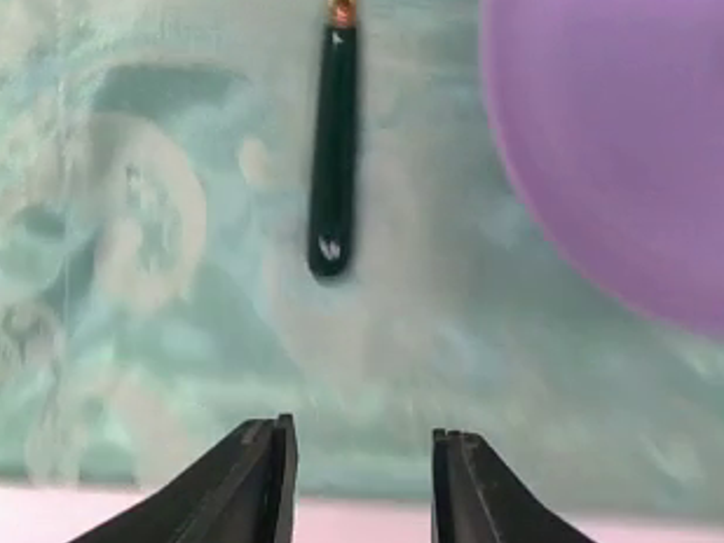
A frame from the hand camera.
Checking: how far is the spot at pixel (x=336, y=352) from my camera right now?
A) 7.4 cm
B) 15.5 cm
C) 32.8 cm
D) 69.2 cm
C
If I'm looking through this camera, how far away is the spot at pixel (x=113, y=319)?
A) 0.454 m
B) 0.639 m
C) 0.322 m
C
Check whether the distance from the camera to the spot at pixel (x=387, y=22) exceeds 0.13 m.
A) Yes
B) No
A
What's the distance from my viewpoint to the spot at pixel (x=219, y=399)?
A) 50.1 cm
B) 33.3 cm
B
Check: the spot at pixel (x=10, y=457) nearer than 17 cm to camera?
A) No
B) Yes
A
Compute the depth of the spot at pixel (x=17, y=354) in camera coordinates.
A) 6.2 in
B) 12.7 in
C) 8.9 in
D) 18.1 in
B
